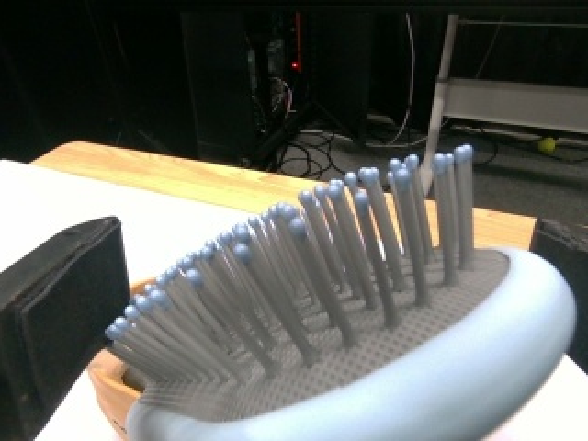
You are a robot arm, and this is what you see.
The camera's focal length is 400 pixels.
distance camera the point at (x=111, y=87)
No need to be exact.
135 centimetres.
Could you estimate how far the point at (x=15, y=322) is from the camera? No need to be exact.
6 centimetres.
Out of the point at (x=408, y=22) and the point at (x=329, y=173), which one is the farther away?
The point at (x=329, y=173).
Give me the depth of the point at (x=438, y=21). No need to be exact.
134 centimetres.
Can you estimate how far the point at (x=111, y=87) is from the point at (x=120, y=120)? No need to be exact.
13 centimetres.
